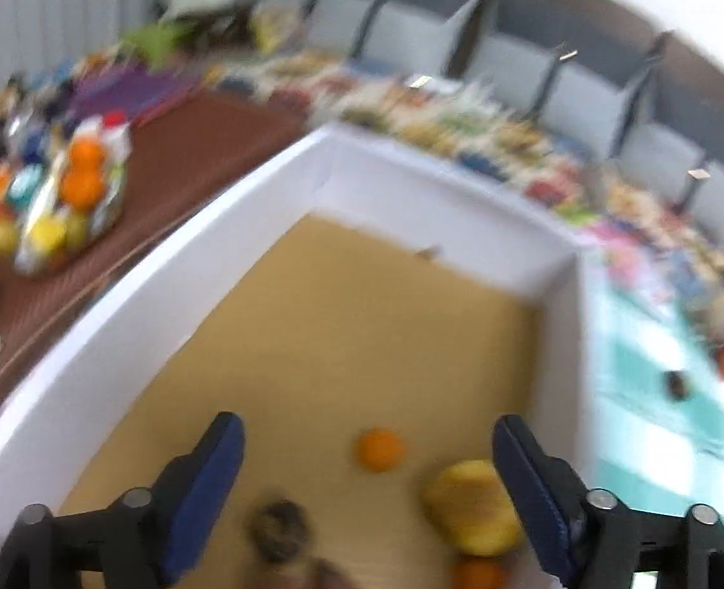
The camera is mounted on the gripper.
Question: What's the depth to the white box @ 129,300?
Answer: 21 centimeters

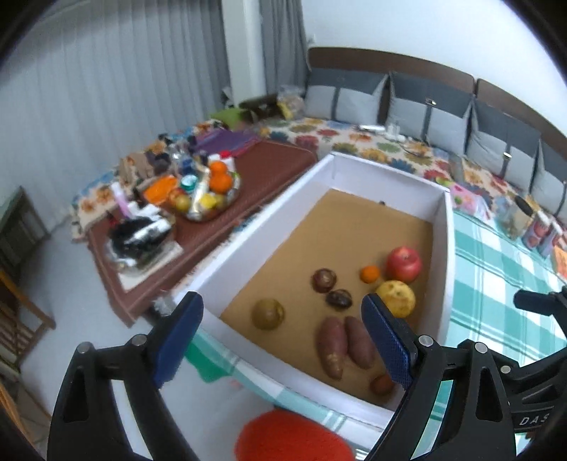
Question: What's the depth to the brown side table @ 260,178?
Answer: 79 centimeters

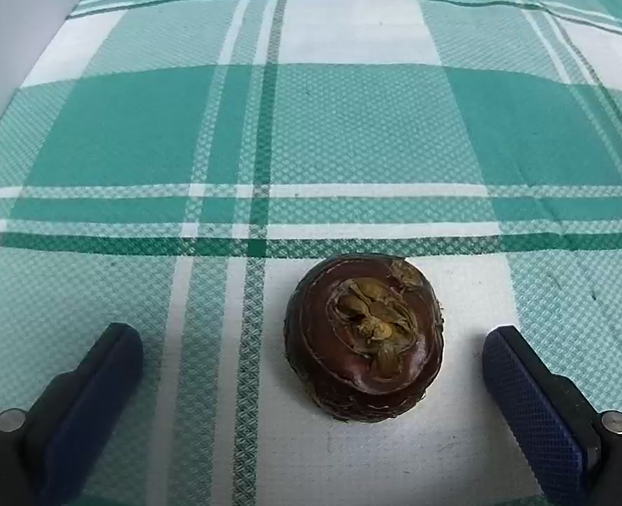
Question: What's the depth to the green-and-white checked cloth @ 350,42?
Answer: 19 centimeters

